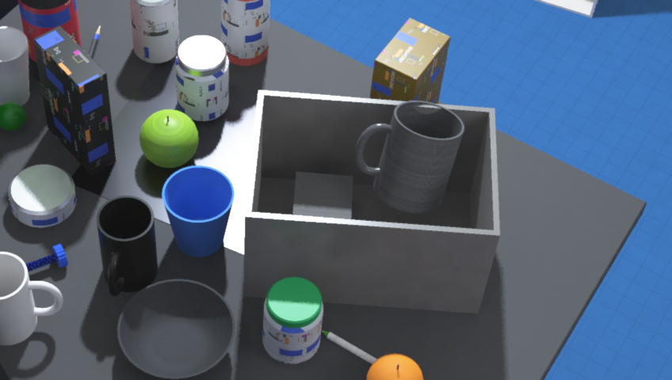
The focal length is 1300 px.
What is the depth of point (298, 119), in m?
1.672
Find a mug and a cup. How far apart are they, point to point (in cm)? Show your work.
Mug: at (129, 255), depth ≈ 158.2 cm
Cup: at (198, 203), depth ≈ 170.0 cm
Gap in the image plane ≈ 9.4 cm
Depth gap = 170.0 - 158.2 = 11.8 cm
Total distance = sqrt(gap in the image plane^2 + depth gap^2) = sqrt(9.4^2 + 11.8^2) = 15.1 cm
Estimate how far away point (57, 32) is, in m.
1.670
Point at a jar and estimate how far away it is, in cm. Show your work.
Location: (202, 77)
Edges: (202, 36), (202, 120)
Size in pixels = 120 - 36 = 84 px
Physical size ≈ 12.0 cm
Depth = focal length * physical size / size in pixels = 1300 * 12.0 / 84 = 185.7 cm
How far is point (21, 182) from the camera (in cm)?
169.7
